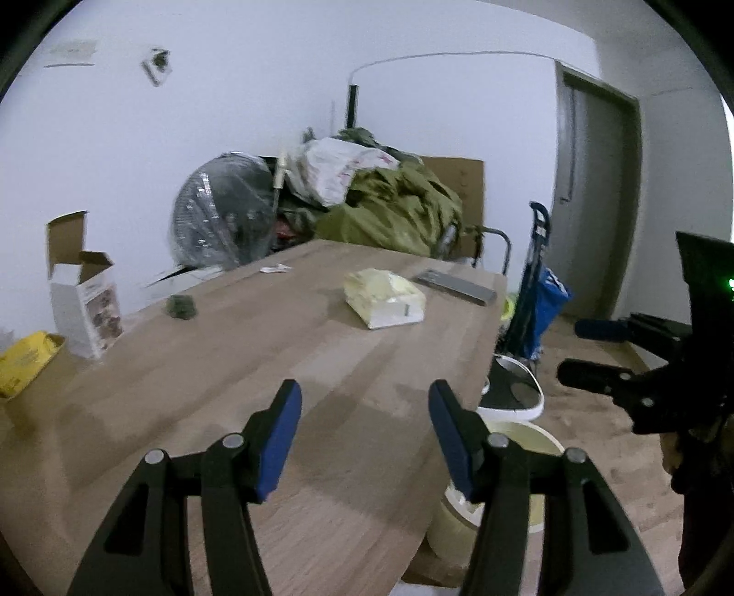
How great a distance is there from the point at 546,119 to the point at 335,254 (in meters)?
1.99

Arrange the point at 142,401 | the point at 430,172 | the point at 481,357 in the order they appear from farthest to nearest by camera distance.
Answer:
the point at 430,172 → the point at 481,357 → the point at 142,401

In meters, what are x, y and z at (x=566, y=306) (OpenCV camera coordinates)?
(1.911, -0.050, 2.132)

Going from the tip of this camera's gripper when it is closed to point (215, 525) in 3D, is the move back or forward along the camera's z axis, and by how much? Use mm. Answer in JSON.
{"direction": "back", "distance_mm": 87}

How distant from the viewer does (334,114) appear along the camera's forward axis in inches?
63.98

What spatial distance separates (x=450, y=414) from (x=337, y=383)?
0.23m

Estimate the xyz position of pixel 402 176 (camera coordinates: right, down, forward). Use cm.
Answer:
(15.2, -52.1, 99.5)

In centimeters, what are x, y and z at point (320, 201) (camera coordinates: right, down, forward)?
(-14.6, -38.1, 92.0)

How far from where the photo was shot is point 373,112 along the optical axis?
174.7 centimetres

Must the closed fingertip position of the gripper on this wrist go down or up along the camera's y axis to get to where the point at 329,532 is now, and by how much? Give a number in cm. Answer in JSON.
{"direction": "down", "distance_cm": 12.5}

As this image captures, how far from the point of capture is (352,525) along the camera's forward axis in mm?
163

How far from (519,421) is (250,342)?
463 millimetres

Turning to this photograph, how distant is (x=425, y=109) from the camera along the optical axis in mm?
1623

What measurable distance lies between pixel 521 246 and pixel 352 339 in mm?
1936

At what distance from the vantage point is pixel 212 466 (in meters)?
0.06

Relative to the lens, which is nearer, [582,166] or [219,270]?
[219,270]

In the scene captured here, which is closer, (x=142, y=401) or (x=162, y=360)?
(x=142, y=401)

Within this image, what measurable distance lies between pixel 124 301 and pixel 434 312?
794mm

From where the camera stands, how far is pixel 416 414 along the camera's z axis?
0.27 meters

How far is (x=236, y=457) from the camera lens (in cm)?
6.9

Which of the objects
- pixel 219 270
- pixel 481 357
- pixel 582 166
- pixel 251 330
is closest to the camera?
pixel 481 357

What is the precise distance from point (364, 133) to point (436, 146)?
64.3 cm

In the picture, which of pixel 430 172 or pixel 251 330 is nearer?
pixel 251 330

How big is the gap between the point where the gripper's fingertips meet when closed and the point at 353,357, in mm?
223

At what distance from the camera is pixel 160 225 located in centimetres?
64.6

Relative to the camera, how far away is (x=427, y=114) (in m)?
1.64

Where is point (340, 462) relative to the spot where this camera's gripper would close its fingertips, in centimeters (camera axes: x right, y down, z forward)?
(-1.9, 9.5, 8.5)
